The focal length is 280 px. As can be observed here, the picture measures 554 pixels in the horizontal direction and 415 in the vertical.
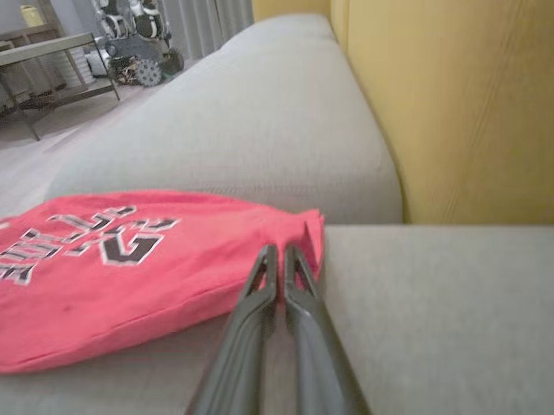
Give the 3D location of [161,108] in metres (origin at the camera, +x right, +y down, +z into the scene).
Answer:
(-0.255, -0.218, 0.644)

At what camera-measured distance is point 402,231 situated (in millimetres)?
249

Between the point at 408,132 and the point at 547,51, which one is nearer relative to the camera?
the point at 547,51

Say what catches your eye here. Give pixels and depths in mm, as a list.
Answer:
- low table [23,48]: 1572 mm

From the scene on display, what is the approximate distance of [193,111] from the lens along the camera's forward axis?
57.6 cm

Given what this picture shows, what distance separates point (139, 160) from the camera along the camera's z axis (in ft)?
1.497

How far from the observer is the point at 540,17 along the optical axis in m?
0.211

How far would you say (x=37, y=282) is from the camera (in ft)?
0.683

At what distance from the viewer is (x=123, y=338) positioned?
0.502 ft

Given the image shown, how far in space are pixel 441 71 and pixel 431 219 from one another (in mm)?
166

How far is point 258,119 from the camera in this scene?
1.721 ft

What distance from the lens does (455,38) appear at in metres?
0.265

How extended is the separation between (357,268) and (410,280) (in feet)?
0.124

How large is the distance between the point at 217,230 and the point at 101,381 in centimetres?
13.3

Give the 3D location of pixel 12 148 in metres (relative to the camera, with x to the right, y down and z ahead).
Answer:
(-1.557, -0.347, 1.658)

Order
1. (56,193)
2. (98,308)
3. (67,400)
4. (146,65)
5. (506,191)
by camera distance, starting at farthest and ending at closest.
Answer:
(146,65)
(56,193)
(506,191)
(98,308)
(67,400)

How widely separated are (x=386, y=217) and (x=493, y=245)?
17.8 cm

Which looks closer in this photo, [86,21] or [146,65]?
[146,65]
